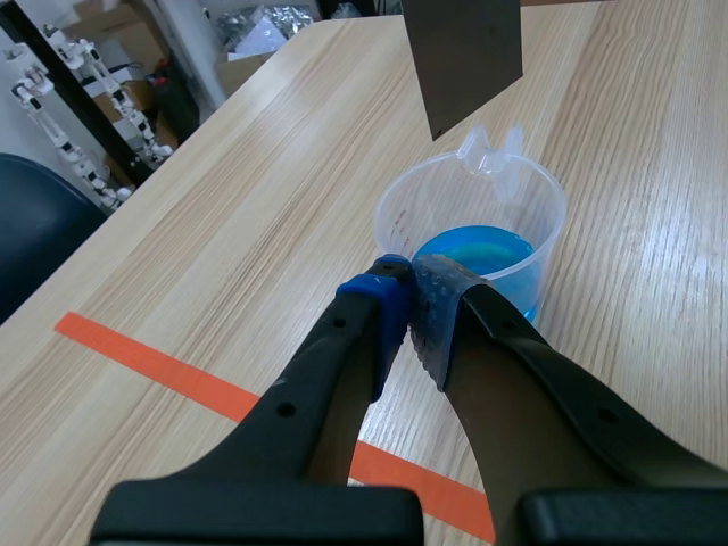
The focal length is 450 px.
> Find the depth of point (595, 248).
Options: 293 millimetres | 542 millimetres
293 millimetres
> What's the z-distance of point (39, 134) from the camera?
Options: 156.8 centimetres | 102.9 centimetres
156.8 centimetres
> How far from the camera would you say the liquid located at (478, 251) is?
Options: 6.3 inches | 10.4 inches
10.4 inches
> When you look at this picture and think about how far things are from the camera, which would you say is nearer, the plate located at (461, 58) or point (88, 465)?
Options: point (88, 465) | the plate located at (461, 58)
the plate located at (461, 58)
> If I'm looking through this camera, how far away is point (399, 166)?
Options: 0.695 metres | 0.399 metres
0.399 metres
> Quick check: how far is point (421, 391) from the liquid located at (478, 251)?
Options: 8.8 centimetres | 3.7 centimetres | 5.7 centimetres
8.8 centimetres
